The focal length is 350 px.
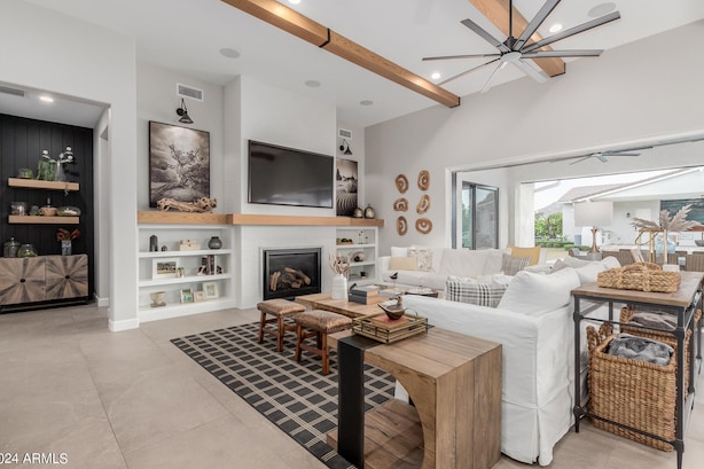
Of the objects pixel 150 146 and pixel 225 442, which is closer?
pixel 225 442

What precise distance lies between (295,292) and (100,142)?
357 cm

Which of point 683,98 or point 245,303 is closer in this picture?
point 683,98

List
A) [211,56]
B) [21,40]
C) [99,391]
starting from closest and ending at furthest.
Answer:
[99,391]
[21,40]
[211,56]

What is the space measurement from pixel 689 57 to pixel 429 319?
4.23 metres

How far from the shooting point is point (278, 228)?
213 inches

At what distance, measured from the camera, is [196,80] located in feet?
16.6

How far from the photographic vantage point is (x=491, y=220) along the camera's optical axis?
8018 millimetres

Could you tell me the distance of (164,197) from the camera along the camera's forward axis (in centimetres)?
472

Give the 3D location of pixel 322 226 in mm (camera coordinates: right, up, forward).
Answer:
(-497, 136, 5989)

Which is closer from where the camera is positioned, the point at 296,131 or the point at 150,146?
the point at 150,146

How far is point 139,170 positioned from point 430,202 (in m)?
4.49

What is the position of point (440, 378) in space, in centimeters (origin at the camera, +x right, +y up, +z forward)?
(34, -55, 133)

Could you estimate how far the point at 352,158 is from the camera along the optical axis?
7173mm

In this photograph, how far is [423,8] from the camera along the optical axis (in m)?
3.46

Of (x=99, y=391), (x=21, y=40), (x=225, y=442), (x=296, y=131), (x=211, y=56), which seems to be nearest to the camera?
(x=225, y=442)

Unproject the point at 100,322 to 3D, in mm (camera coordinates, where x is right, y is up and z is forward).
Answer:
(-3071, -1079, 4288)

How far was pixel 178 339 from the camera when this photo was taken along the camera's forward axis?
3.59 m

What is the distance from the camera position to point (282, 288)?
17.8 feet

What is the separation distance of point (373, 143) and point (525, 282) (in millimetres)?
5799

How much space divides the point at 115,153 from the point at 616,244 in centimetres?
785

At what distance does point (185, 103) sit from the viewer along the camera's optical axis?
4.95m

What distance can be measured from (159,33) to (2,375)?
3567mm
